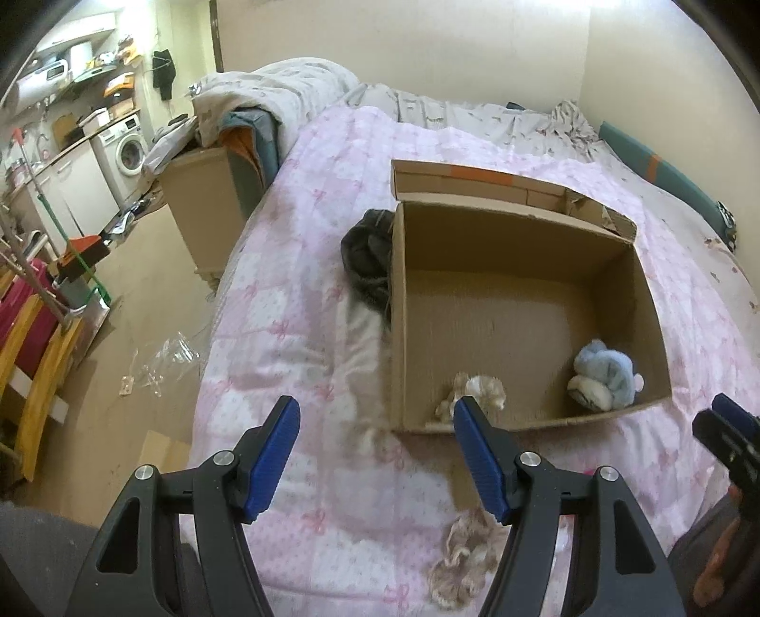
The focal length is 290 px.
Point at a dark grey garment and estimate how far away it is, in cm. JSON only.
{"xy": [368, 243], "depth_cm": 34.0}
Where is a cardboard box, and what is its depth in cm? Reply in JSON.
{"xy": [505, 284], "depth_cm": 32.5}
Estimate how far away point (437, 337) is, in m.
0.298
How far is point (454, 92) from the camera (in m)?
1.221
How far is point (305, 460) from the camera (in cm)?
22.8
